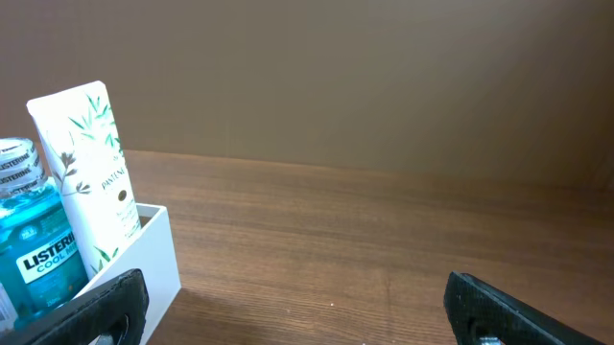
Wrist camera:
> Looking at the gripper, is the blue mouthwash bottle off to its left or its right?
left
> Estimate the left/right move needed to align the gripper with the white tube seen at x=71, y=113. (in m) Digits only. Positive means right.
-0.156
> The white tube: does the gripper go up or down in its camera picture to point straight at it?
up
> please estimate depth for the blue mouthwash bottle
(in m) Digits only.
0.238
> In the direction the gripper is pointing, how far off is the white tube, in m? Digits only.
0.130
